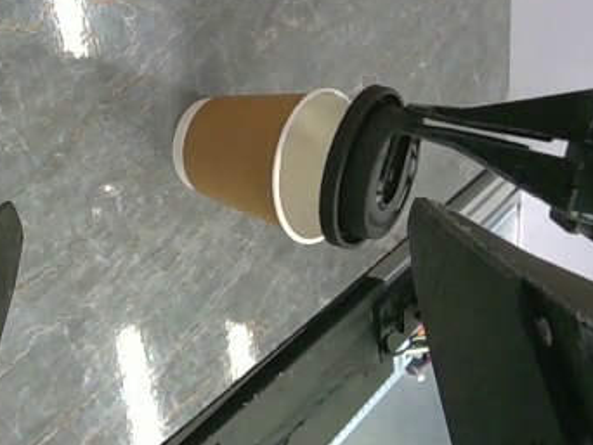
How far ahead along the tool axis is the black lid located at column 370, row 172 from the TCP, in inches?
4.4 in.
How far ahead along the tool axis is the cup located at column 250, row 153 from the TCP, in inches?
5.8 in.
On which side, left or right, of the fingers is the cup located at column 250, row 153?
Right.
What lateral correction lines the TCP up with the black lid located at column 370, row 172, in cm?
7.4 cm right.
